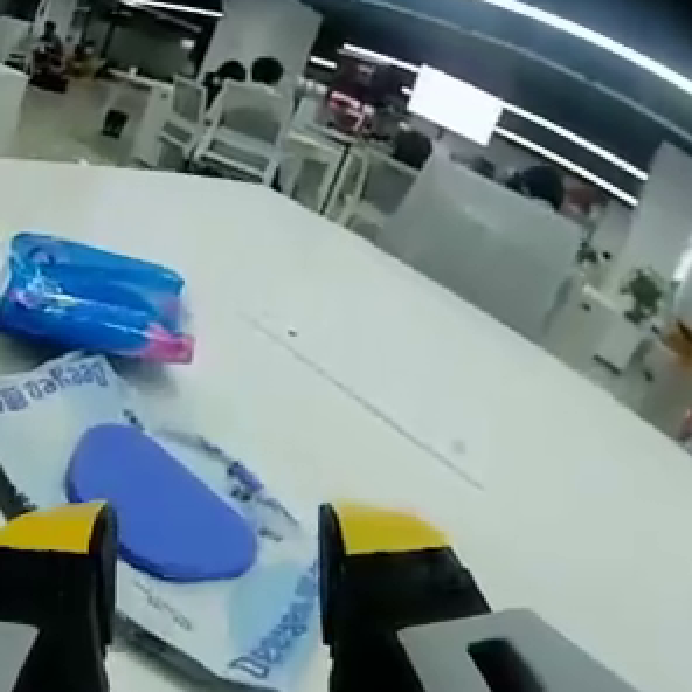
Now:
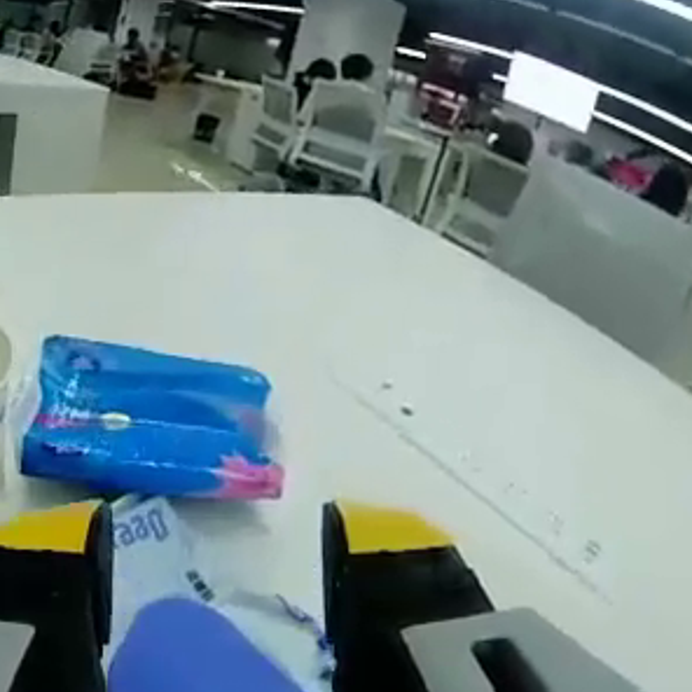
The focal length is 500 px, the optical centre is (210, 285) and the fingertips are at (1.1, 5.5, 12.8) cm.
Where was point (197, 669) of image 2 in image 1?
[137, 474]
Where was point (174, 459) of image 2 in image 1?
[110, 321]
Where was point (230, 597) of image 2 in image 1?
[158, 431]
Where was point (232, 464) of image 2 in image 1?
[154, 329]
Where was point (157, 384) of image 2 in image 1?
[100, 276]
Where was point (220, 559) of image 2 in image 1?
[150, 406]
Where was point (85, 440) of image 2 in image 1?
[46, 305]
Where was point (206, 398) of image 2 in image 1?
[137, 288]
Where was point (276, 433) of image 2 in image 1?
[187, 314]
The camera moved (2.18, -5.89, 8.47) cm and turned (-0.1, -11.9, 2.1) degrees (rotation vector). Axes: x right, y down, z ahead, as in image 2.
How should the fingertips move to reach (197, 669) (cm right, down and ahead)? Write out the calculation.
Match in image 1: (137, 474)
Lens distortion: too large to triangulate
Estimated depth ~ 15.9 cm
Right of the camera ~ -0.5 cm
Down from the camera ~ 15.7 cm
Offset = (right, down, depth) - fingertips = (-0.5, 15.7, 15.9) - (1.1, 5.5, 12.8) = (-1.6, 10.2, 3.1) cm
Between the fingers? no
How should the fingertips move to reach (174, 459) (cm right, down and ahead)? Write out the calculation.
Match in image 1: (110, 321)
Lens distortion: small
Corrected for the turn = (110, 321) rotated by (0.1, 11.9, -2.1) degrees = (216, 321)
Shift in y = 321 - 459 = -138 px
Pixels from centre = 321 - 285 = 36 px
Depth = (focal length * move down - pixels from centre * move ahead) / shift = (500 * (-5.89) - 36 * 8.47) / (-138) = (-2945 - 304.92) / (-138) = -3249.92 / (-138) = 23.6 cm
Right of the camera ~ -1.8 cm
Down from the camera ~ 8.5 cm
Offset = (right, down, depth) - fingertips = (-1.8, 8.5, 23.6) - (1.1, 5.5, 12.8) = (-2.9, 3.0, 10.8) cm
Between the fingers? no
